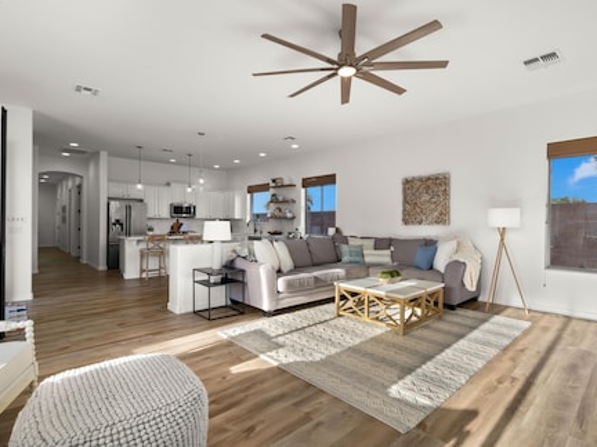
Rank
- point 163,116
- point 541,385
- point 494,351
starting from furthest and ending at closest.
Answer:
1. point 163,116
2. point 494,351
3. point 541,385

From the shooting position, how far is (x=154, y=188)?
8.88 m

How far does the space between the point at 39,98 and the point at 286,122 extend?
3222 millimetres

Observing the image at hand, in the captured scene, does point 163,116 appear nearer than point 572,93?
No

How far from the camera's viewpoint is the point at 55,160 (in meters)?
8.20

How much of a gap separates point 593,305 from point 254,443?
4.31m

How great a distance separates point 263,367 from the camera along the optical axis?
2775 mm

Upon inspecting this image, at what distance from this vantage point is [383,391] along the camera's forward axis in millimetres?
2351

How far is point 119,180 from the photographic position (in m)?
8.61

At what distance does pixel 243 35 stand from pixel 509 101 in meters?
3.53

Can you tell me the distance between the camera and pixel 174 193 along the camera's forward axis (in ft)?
30.2

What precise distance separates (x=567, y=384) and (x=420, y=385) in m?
1.08

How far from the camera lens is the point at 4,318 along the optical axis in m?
3.74

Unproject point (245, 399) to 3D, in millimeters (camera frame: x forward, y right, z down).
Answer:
(2306, -349, 1165)

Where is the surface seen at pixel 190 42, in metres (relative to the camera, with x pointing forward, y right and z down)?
(3.04, -0.94, -1.58)

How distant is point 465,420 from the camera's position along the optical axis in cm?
203

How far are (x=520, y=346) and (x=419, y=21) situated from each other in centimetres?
298

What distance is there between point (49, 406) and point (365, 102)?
436cm

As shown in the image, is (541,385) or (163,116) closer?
(541,385)

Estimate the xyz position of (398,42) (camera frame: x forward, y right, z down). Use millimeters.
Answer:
(2437, 710, -1282)

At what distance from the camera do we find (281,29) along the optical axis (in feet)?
9.34

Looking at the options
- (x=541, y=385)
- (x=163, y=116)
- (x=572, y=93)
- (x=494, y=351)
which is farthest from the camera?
(x=163, y=116)

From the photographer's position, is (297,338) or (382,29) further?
(297,338)
